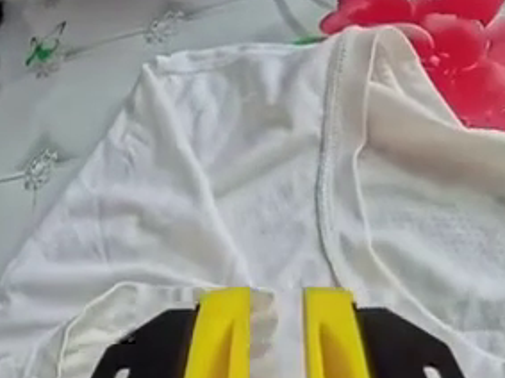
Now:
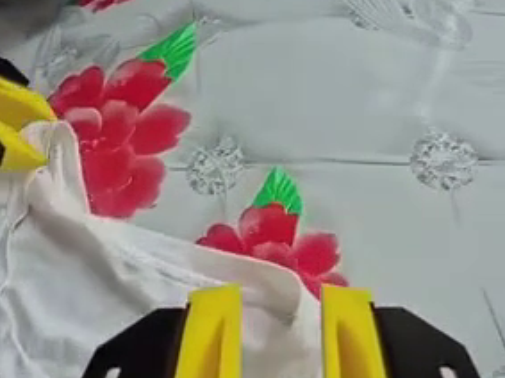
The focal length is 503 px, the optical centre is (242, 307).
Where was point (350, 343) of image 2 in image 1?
moved
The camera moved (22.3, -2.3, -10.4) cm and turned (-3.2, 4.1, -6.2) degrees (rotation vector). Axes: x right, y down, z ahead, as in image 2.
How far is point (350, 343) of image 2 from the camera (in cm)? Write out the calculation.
In image 1: it moved, so can't triangulate
Estimated depth ≈ 10.1 cm
